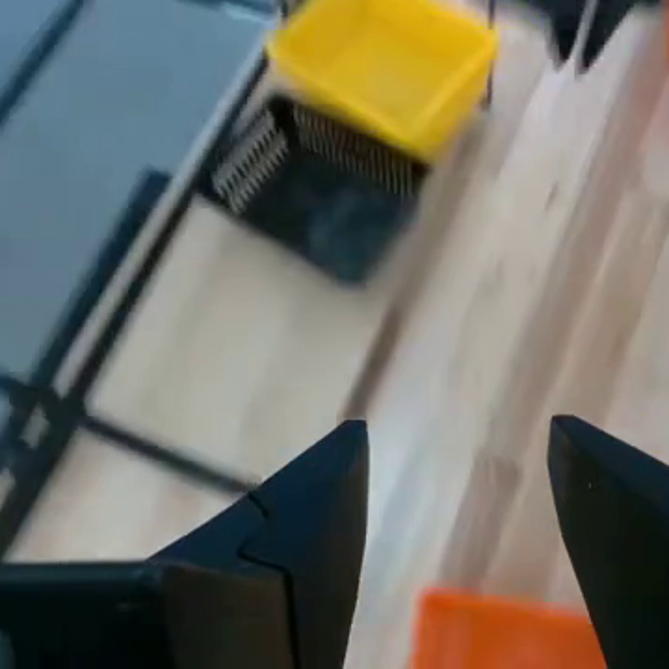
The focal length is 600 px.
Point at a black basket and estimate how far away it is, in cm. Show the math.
Position in the image: (303, 177)
Endpoints: (223, 142), (399, 230)
Span in pixels = √((399 − 223)² + (230 − 142)²) = 197 px
Real span ≈ 15.6 cm
Distance from the camera = focal length × real span / span in pixels = 600 × 15.6 / 197 = 47.5 cm
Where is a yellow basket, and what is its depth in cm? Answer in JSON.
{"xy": [385, 58], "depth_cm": 52.8}
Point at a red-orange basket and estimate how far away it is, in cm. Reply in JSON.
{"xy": [480, 632], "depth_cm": 41.0}
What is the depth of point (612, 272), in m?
0.50
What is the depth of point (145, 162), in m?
1.69
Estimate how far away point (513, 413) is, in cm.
47.5
